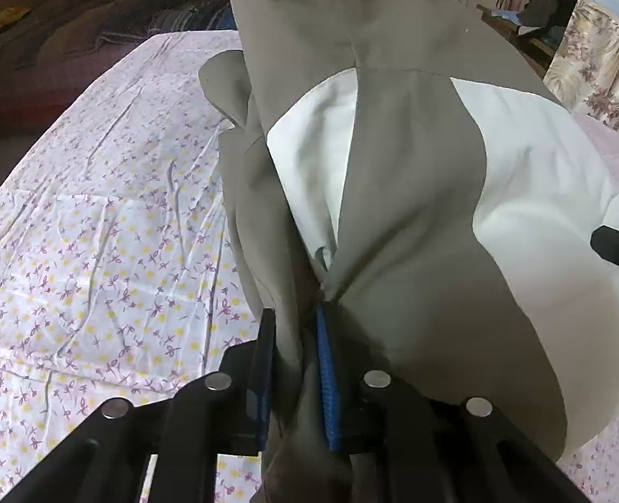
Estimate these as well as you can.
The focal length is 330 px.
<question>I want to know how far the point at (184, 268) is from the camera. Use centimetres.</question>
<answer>roughly 16.9 cm</answer>
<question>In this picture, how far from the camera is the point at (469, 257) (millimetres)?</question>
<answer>roughly 132 mm</answer>
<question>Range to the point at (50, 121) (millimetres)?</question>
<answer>roughly 1198 mm</answer>
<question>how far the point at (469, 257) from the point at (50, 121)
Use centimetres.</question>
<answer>roughly 183.8 cm</answer>
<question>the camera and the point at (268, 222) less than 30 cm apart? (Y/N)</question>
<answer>Y</answer>
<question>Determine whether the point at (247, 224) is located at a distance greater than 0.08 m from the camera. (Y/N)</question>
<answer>Y</answer>
